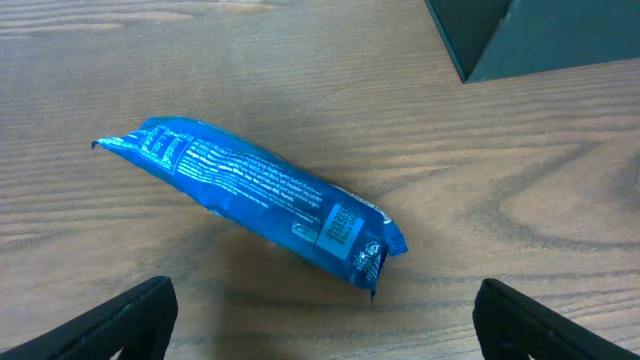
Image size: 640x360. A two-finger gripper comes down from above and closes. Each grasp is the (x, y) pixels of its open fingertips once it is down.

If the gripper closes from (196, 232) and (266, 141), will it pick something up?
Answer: Yes

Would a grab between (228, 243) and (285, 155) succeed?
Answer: Yes

